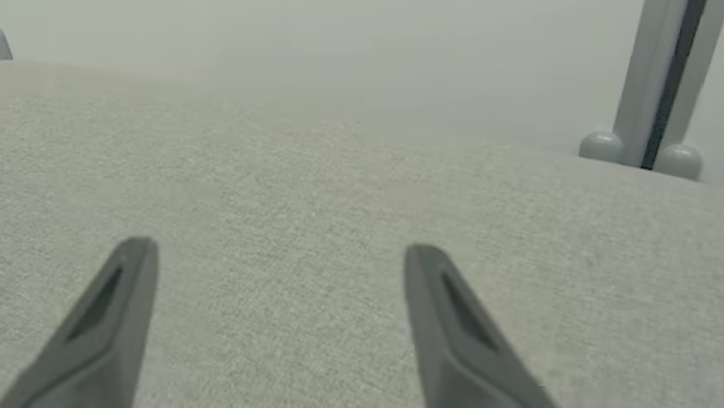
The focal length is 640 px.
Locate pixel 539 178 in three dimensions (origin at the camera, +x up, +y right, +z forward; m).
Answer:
(0.015, 0.100, 0.373)

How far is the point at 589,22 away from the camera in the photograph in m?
0.611

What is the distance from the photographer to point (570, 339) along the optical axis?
257 millimetres

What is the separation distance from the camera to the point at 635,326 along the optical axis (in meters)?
0.264

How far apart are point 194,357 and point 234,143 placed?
18.9 cm

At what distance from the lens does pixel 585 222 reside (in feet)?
1.090

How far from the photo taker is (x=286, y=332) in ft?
0.841

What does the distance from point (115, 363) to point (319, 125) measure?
0.367 meters

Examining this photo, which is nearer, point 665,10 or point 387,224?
point 387,224

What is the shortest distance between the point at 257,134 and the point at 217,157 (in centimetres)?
4.1

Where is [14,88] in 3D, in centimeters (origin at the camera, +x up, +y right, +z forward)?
(10.0, -29.8, 51.0)

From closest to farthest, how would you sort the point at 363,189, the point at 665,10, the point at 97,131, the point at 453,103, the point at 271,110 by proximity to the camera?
the point at 363,189 → the point at 97,131 → the point at 271,110 → the point at 665,10 → the point at 453,103

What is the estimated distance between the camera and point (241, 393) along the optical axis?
23.2cm

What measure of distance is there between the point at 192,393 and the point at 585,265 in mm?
183

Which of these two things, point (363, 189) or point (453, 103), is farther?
point (453, 103)

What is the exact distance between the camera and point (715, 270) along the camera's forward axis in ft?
0.984

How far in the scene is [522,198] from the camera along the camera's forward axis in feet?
1.145

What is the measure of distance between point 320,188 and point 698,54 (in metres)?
0.416

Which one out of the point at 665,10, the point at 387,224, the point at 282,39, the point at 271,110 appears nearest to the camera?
the point at 387,224

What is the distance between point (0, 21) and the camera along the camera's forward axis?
99.0 centimetres

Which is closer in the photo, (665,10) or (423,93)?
(665,10)

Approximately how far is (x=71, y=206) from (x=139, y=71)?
2.055ft

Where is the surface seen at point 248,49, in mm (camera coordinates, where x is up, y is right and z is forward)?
(198, -146, 800)
